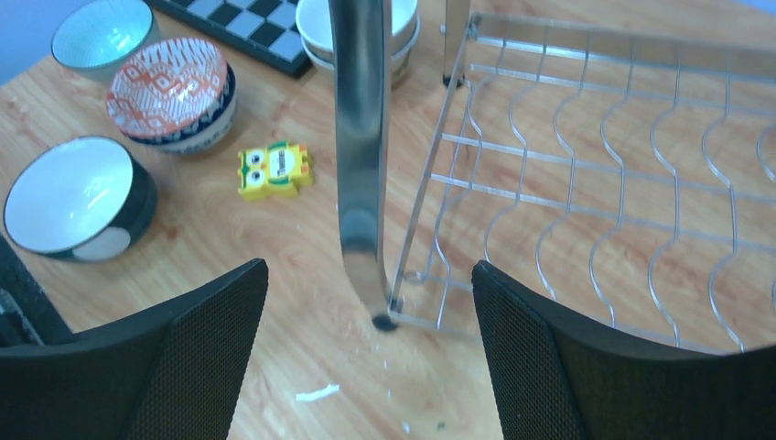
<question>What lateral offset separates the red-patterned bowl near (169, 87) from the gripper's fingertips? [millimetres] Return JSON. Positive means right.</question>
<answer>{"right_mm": -220}</answer>
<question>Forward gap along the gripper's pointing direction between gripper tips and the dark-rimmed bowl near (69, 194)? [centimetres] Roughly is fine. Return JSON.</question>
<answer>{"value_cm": 17}</answer>
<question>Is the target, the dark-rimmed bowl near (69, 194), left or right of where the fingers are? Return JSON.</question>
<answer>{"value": "left"}</answer>
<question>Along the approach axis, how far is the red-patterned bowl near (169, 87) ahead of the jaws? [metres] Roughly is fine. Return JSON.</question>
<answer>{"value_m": 0.29}</answer>
